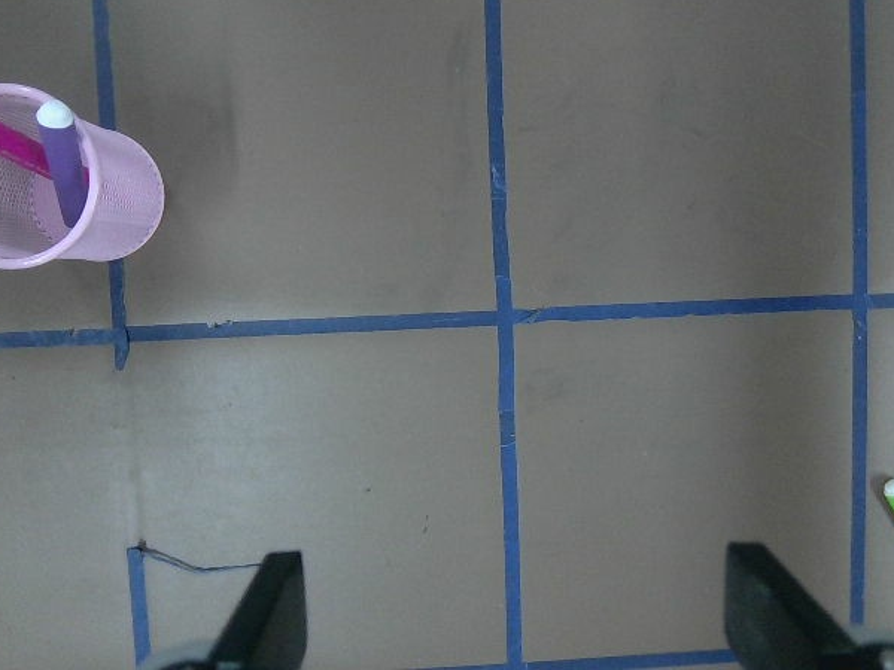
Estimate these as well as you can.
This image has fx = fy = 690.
Q: gripper to the purple pen seen at (57, 119): go left or go right? Answer in JSON.
A: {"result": "left"}
Q: How far is the purple pen seen at (57, 119) beyond where the jaws currently end, along the gripper axis? I need it in mm. No need to be exact. Answer in JSON.
A: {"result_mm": 175}
Q: Which vertical way does the arm shift, in its camera's picture, to aim straight at the purple pen seen at (57, 119)? Answer in JSON.
A: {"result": "up"}
